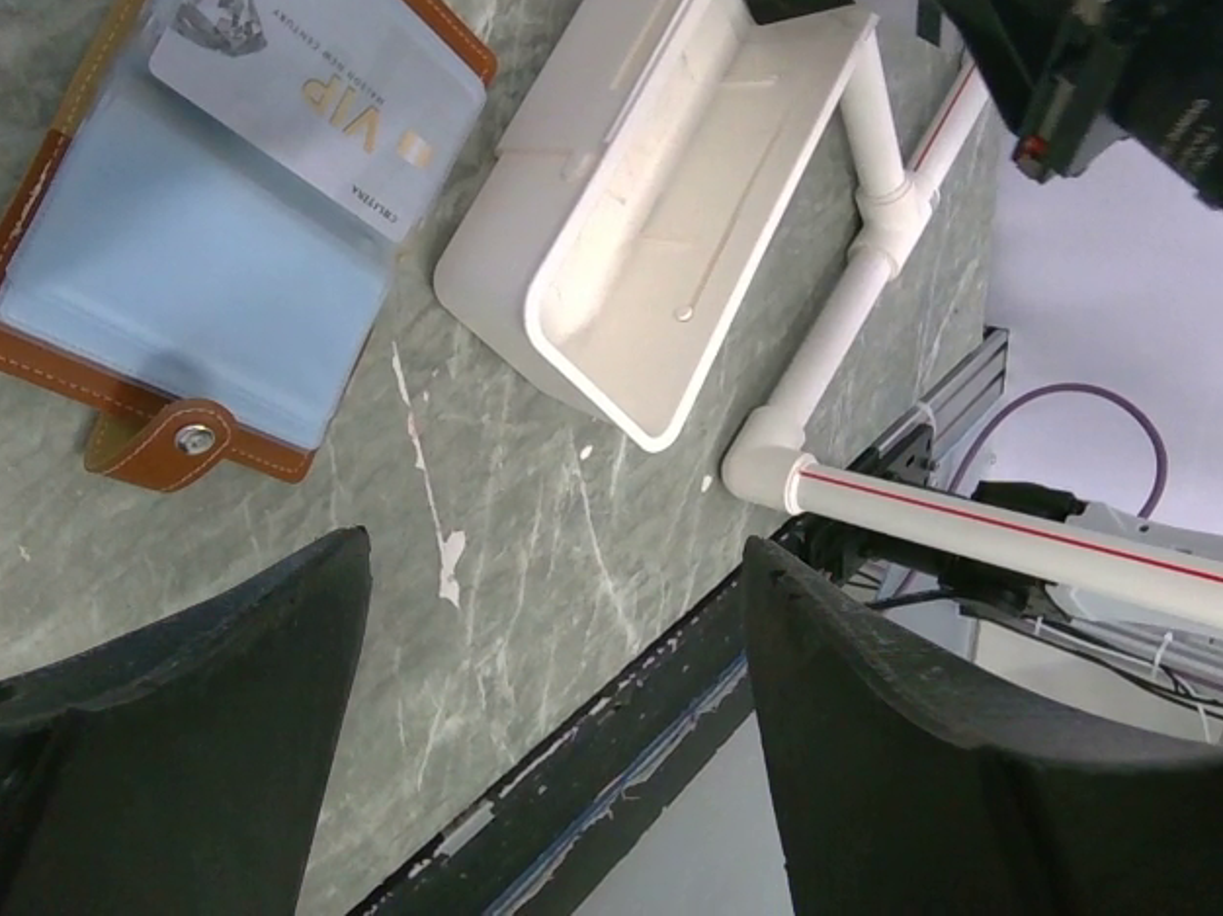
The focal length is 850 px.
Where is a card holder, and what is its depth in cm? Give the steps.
Pixel: (153, 272)
Opposite edges: (29, 172), (362, 344)
Apparent size = sqrt((362 - 29)^2 + (344 - 172)^2) = 375 px
Actual size ≈ 9.7 cm
Depth = focal length * actual size / apparent size = 850 * 9.7 / 375 = 22.0 cm
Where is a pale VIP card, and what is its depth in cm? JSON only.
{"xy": [329, 96], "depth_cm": 23.8}
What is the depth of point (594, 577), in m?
0.413
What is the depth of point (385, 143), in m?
0.254
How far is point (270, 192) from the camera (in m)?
0.235
